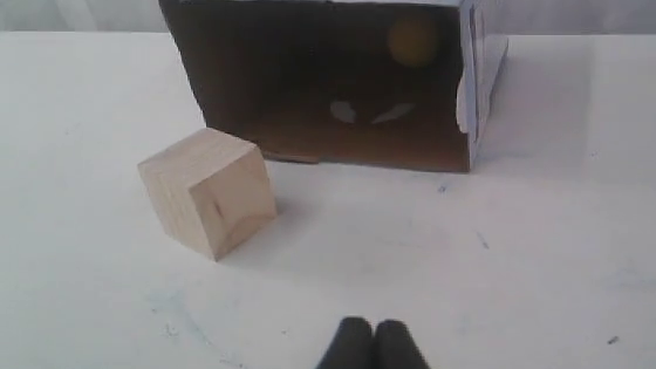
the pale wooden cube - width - 3.5 inches
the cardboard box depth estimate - 22.7 inches
